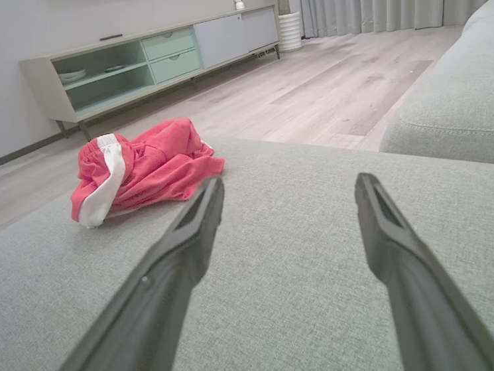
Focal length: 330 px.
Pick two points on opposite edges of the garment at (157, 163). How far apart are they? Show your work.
Real size ≈ 17.3 cm
Edge pixels: (77, 187), (211, 148)
Apparent size = √((211 − 77)² + (187 − 148)²) = 140 px
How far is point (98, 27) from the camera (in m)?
2.15
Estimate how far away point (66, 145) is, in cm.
193.1
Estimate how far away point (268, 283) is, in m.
0.24
